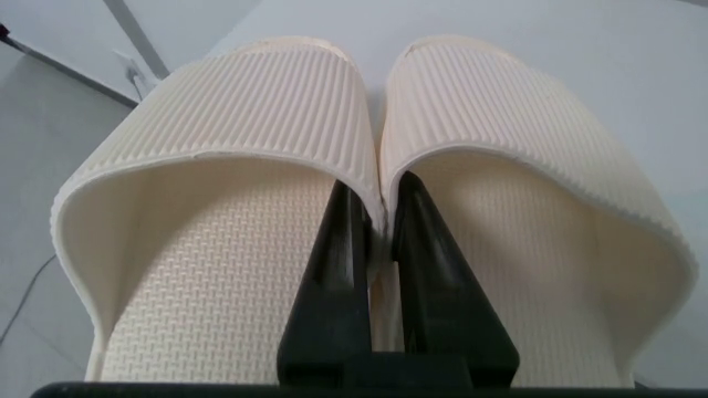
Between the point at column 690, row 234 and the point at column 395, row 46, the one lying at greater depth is the point at column 395, row 46.
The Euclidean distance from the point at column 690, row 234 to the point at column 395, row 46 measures 268 millimeters.
